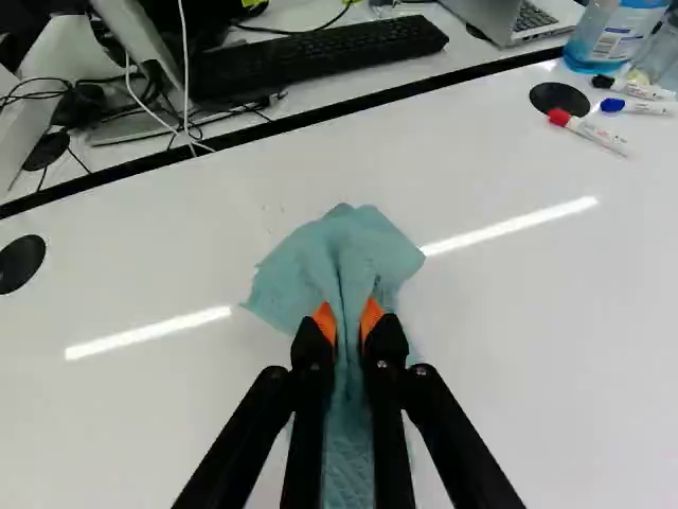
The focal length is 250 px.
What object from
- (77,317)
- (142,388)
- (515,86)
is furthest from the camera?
(515,86)

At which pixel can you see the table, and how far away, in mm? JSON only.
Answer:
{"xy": [540, 350], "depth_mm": 244}

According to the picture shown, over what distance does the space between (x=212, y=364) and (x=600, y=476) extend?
0.363 meters

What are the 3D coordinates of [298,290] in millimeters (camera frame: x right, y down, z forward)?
(-37, 19, 184)

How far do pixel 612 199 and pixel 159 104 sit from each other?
66.0 centimetres

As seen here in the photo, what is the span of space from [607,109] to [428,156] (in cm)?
28.8

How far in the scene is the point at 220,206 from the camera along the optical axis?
0.346 m

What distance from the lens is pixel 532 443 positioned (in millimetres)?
213

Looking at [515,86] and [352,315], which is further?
[515,86]

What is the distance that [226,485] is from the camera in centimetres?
8.2

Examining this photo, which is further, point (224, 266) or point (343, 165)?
point (343, 165)

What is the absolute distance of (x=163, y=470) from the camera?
219 mm

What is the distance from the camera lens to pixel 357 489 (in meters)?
0.131

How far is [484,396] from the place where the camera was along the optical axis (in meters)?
0.231

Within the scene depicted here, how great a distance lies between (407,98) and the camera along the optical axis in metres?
0.427

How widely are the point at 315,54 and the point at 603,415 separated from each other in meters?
0.595

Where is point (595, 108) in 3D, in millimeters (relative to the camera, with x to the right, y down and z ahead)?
(379, -239, 374)

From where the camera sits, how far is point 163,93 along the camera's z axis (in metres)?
0.377
